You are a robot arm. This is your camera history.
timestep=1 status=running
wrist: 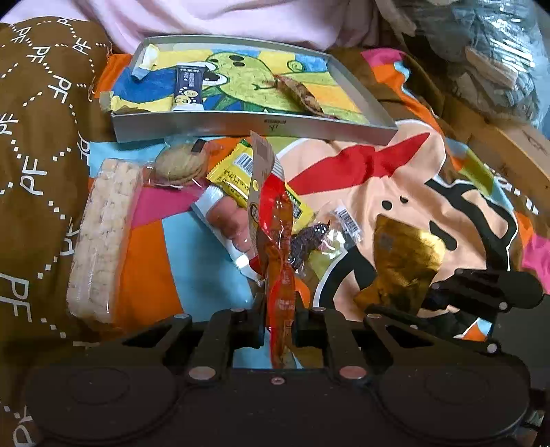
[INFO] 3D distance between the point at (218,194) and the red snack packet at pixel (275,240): 11.6 centimeters
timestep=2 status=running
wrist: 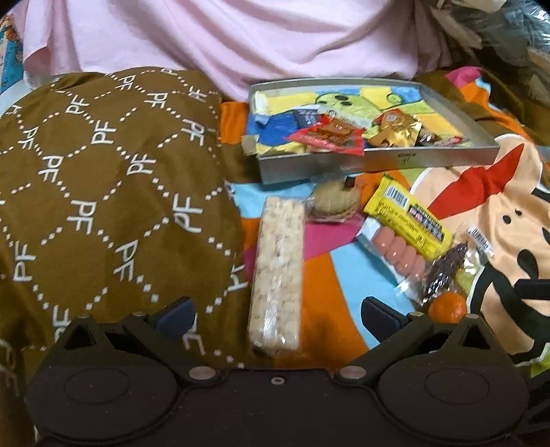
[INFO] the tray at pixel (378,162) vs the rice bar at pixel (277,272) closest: the rice bar
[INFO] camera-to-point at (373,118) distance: 35.5 centimeters
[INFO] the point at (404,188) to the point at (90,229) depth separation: 6.5 centimeters
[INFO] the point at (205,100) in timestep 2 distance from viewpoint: 30.0 centimeters
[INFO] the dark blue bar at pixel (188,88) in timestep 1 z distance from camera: 25.9 centimeters
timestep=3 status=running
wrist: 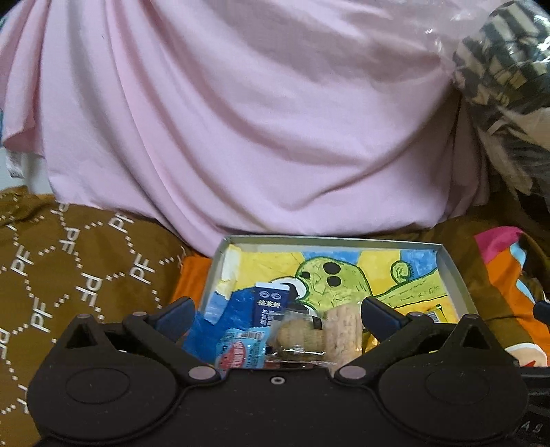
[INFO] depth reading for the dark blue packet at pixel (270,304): 31.0 centimeters
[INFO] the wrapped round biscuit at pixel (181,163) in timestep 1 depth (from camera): 20.6 centimeters
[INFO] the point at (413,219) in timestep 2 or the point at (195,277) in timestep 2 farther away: the point at (413,219) in timestep 2
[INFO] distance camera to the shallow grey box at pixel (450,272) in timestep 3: 32.3 centimeters
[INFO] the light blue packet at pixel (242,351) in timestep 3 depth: 24.3 centimeters
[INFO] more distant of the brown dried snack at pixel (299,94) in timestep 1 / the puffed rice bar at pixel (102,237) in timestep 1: the brown dried snack
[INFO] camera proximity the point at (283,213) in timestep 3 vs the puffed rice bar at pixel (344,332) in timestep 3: the puffed rice bar at pixel (344,332) in timestep 3
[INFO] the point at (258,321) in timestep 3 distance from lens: 29.3 centimeters
